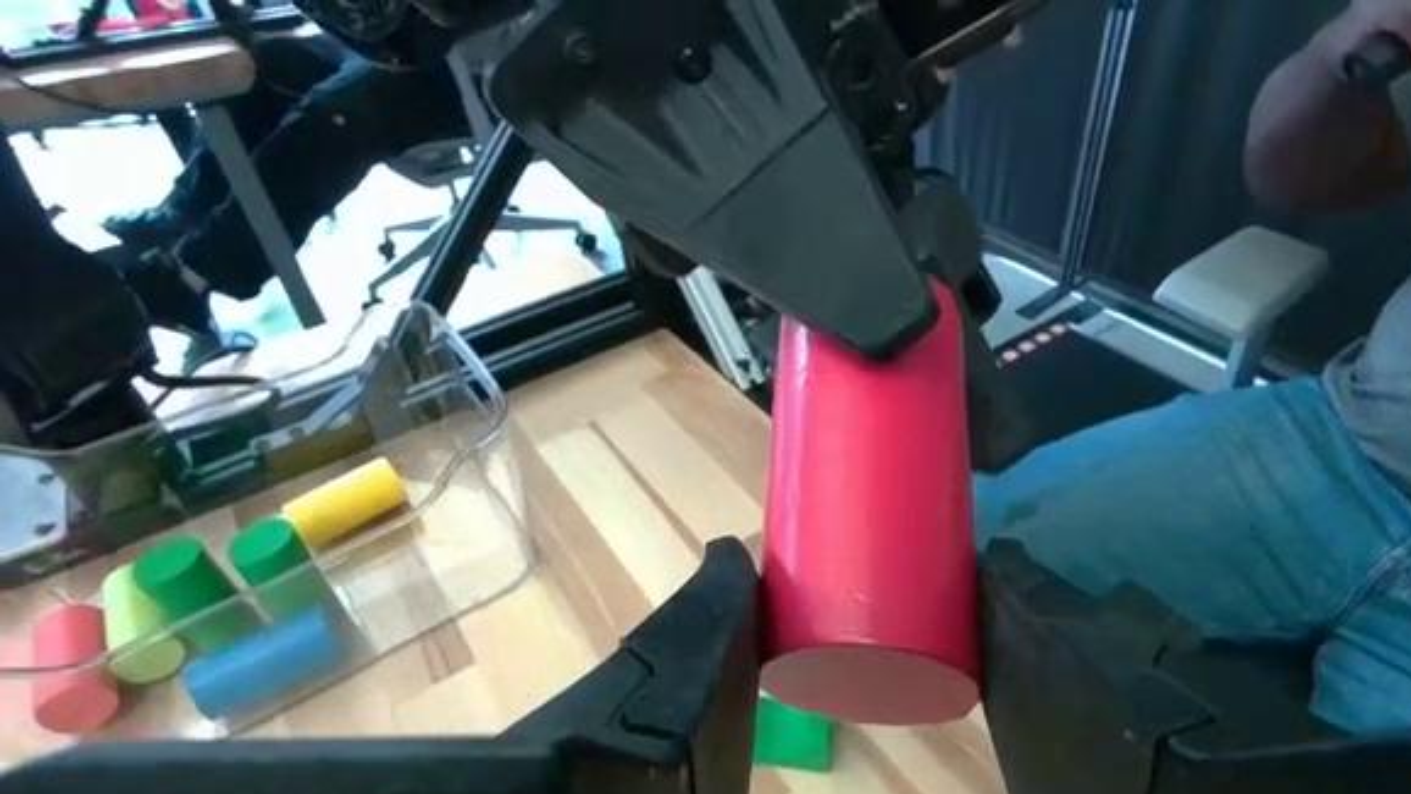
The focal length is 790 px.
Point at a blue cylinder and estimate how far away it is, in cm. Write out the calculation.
Pixel: (247, 675)
Opposite edges: (250, 635), (279, 699)
Apparent span = √((279 - 250)² + (699 - 635)²) = 70 px
Physical span ≈ 3.5 cm
Depth = focal length · physical span / apparent span = 790 · 3.5 / 70 = 39.5 cm
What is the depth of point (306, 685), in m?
0.392
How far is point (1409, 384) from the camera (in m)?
0.614
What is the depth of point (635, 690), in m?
0.065
